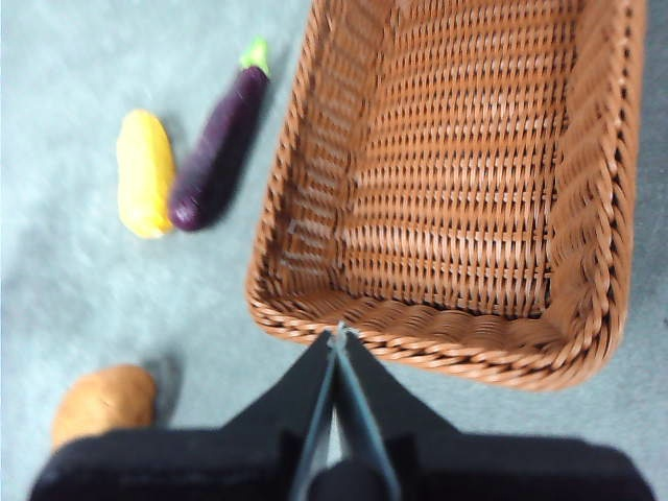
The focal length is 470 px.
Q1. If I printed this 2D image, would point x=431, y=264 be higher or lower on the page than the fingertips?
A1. Point x=431, y=264 is higher in the 2D image.

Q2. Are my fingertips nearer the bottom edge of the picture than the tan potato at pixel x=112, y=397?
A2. No.

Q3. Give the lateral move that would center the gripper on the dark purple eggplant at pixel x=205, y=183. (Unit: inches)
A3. The lateral move that lines the hand up with the dark purple eggplant at pixel x=205, y=183 is 4.2 in left.

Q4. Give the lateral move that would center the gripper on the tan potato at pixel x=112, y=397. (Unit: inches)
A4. The lateral move that lines the hand up with the tan potato at pixel x=112, y=397 is 6.2 in left.

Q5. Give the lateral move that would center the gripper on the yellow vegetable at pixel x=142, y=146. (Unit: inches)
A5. The lateral move that lines the hand up with the yellow vegetable at pixel x=142, y=146 is 6.9 in left.

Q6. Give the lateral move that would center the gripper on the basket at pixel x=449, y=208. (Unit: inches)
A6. The lateral move that lines the hand up with the basket at pixel x=449, y=208 is 2.6 in right.

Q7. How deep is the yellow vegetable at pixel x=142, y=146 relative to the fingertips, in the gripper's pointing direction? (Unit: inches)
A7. The along-axis distance from the fingertips to the yellow vegetable at pixel x=142, y=146 works out to 12.0 in.

